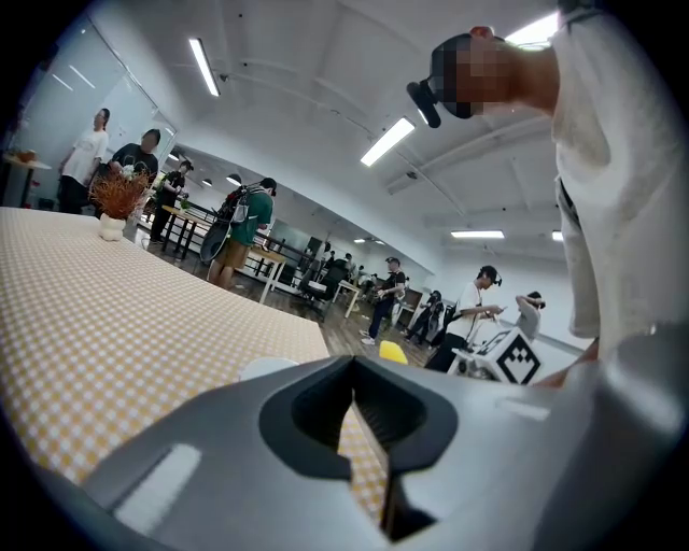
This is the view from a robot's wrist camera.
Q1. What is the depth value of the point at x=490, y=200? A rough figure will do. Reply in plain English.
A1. The depth is 2.4 meters.

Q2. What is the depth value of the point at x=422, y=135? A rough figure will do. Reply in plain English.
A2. The depth is 2.1 meters.

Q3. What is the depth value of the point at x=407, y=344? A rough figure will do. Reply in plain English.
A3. The depth is 3.4 meters.

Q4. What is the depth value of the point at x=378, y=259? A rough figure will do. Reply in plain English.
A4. The depth is 5.1 meters.

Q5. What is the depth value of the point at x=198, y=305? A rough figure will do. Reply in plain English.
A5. The depth is 0.3 meters.

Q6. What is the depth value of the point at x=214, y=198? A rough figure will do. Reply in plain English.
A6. The depth is 4.8 meters.

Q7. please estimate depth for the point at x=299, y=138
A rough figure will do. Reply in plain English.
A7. I'd say 3.0 meters.

